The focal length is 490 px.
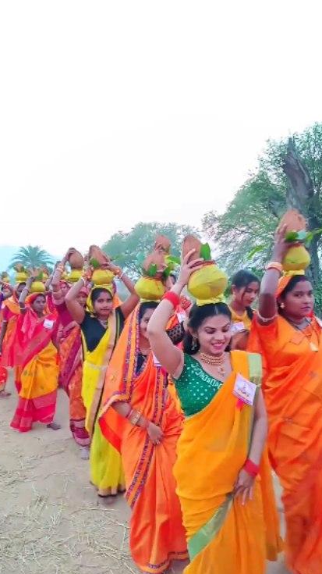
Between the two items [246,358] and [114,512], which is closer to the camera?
[246,358]

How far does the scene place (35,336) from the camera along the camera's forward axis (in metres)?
6.87

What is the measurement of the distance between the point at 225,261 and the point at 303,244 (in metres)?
10.9

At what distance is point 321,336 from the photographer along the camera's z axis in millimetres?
3054

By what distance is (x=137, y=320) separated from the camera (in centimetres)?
352

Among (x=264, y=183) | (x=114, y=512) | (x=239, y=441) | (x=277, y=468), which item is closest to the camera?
(x=239, y=441)

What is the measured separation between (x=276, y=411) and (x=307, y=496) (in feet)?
1.67

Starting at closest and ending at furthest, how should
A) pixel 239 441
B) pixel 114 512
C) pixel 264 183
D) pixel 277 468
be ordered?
pixel 239 441 → pixel 277 468 → pixel 114 512 → pixel 264 183

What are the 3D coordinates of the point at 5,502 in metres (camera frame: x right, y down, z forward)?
(-1.49, 2.06, 4.71)

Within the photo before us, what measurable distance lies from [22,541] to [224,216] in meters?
10.8

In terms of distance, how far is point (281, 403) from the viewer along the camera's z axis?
299cm

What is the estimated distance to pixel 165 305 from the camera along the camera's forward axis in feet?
7.95

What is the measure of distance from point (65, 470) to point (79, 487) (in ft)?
1.59

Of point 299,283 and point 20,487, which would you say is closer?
point 299,283

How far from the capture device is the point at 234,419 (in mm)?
2386

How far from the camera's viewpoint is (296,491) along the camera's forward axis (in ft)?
9.38

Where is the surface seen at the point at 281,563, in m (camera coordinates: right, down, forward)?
(0.81, 1.86, 3.28)

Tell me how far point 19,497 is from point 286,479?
300 centimetres

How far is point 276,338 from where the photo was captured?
2.99m

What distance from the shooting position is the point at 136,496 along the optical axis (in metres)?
3.34

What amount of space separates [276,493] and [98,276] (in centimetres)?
252

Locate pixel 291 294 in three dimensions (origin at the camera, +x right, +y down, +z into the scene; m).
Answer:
(0.79, 0.04, 2.99)

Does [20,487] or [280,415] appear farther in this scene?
[20,487]
